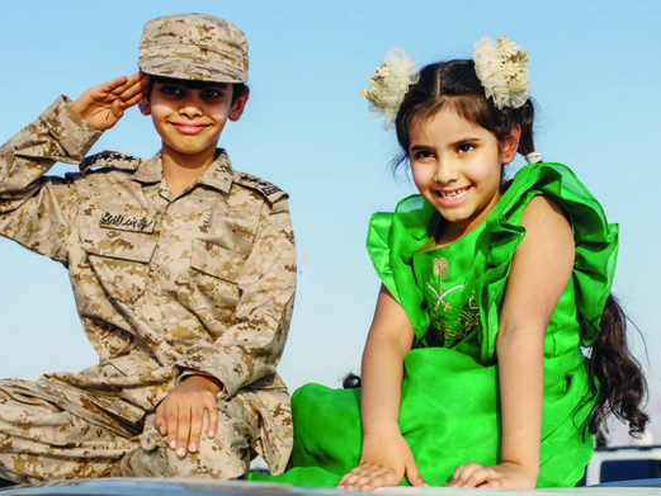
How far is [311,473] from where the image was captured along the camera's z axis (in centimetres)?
291

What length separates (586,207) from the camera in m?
3.08

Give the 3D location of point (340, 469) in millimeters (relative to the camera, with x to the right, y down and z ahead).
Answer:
(31, 680, 2979)

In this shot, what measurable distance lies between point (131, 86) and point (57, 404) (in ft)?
3.88

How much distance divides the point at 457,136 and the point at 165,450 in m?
1.35

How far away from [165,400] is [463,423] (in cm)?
88

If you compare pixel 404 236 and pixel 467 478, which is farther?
pixel 404 236

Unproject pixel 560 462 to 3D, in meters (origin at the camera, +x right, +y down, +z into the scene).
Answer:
(0.71, 0.66, 2.99)

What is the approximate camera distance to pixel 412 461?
278 centimetres

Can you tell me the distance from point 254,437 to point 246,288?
0.53m

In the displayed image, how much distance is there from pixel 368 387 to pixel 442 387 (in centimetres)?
26

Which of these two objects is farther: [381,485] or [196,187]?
[196,187]

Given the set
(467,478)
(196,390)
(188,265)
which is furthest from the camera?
(188,265)

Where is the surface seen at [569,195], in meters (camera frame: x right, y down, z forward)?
(0.76, -0.16, 3.07)

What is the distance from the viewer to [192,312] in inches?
134

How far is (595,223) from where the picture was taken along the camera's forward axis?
311 centimetres

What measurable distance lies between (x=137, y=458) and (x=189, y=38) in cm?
152

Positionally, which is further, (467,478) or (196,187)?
(196,187)

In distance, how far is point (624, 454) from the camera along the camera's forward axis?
9157 millimetres

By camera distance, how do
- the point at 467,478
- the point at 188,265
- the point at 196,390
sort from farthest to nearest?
the point at 188,265
the point at 196,390
the point at 467,478

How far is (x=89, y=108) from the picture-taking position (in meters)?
3.50

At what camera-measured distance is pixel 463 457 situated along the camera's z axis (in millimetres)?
2806

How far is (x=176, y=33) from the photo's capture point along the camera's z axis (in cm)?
355
